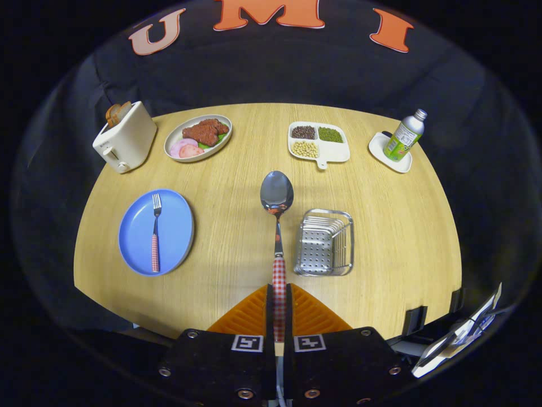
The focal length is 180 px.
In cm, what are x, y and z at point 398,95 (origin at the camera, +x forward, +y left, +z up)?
(46.5, -48.4, 49.3)

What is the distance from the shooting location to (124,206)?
0.381 meters

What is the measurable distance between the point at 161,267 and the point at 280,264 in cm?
28.1

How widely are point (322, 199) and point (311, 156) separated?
126 millimetres

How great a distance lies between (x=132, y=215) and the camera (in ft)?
1.129

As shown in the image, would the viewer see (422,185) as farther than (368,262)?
Yes

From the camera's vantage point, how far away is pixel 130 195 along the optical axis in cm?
39.9

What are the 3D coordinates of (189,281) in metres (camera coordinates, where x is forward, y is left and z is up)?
(0.291, 0.153, -0.164)

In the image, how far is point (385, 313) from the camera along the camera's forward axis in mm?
230

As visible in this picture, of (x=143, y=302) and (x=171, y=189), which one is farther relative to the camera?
(x=171, y=189)

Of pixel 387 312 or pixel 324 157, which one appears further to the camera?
pixel 324 157

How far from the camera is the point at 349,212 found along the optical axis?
34.1cm

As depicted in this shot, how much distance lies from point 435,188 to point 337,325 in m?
0.528

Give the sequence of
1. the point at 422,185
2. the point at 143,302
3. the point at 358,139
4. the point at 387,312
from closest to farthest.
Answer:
1. the point at 387,312
2. the point at 143,302
3. the point at 422,185
4. the point at 358,139

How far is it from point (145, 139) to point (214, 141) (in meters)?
0.247

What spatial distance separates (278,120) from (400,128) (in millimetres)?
351

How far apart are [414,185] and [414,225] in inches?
5.26

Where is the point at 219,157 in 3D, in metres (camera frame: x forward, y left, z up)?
(0.440, 0.129, 0.131)

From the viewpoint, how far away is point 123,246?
30.0cm

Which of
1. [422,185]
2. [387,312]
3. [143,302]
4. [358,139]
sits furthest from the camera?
[358,139]

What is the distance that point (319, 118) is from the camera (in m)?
0.508

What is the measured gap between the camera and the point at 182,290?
28.3cm

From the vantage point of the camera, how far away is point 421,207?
1.101 ft
